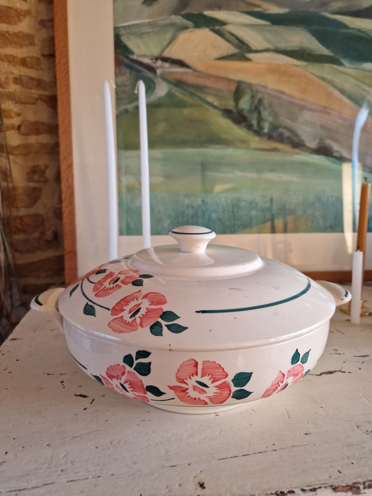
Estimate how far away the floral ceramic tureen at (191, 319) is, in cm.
32.6
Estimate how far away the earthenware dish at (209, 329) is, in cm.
32.6
